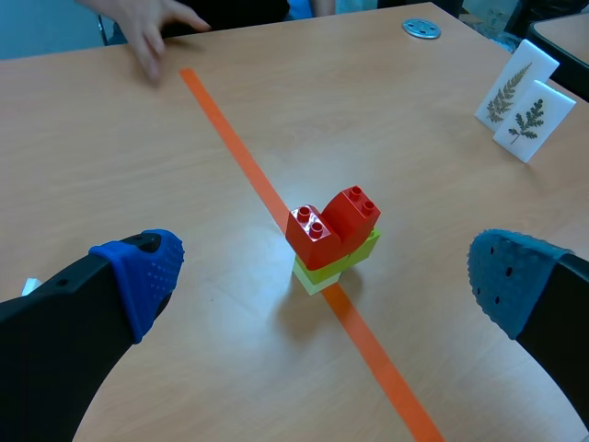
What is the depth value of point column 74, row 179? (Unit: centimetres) Approximately 38 centimetres.
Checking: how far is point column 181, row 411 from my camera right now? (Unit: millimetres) Looks like 263 millimetres.
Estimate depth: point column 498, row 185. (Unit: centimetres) Close to 45 centimetres.
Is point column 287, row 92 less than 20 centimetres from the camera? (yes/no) No.
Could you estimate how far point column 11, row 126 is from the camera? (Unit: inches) I'd estimate 16 inches.
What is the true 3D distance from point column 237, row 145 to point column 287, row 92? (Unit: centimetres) It comes to 14 centimetres.
